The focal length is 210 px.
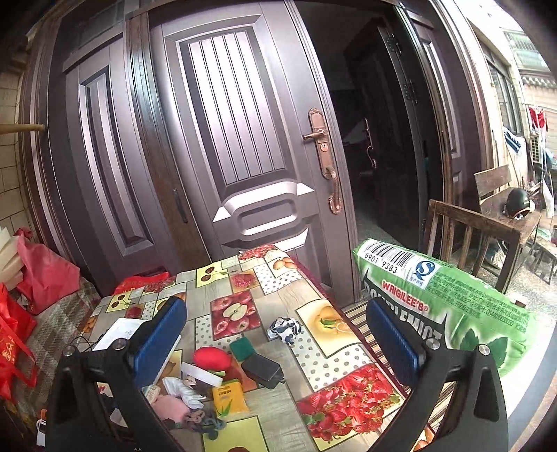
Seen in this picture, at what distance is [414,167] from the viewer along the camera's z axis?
4.444 feet

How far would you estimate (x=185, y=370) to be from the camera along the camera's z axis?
31.6 centimetres

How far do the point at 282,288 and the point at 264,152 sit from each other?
0.650 metres

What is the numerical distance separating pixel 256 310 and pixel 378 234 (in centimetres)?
202.6

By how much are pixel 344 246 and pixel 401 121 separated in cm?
112.4

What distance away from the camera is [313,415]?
24.2 centimetres

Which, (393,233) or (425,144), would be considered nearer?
(425,144)

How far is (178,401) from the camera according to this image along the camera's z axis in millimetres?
265

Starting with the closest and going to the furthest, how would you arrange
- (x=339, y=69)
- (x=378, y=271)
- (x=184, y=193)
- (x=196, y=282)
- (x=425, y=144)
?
(x=378, y=271) < (x=196, y=282) < (x=184, y=193) < (x=425, y=144) < (x=339, y=69)

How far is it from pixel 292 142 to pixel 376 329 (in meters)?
0.994

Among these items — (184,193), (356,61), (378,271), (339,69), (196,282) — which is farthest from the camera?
(339,69)

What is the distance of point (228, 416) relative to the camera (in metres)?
0.243

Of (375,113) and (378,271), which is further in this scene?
(375,113)

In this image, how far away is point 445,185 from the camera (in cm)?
111.1

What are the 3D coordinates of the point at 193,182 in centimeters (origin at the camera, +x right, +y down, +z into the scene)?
(-37.9, -24.2, 90.7)

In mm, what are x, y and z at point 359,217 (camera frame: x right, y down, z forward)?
(1074, -236, 2607)

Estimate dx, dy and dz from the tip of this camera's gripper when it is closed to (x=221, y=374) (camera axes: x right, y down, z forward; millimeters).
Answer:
(-97, 211, 185)

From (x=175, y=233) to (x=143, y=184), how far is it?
0.995ft

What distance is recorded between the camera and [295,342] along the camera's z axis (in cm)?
40.0

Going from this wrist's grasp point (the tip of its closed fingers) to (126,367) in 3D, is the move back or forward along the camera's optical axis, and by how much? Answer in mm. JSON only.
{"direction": "back", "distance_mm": 75}

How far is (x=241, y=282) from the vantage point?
65.3 cm

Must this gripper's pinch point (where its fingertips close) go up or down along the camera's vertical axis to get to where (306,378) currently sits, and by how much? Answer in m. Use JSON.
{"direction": "down", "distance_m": 0.216}

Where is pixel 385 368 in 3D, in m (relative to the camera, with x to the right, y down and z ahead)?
(0.202, 0.247, 0.302)

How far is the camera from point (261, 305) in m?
0.539

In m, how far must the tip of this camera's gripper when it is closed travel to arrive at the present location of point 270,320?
0.391

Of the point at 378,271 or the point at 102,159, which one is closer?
the point at 378,271

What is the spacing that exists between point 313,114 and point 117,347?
3.589 ft
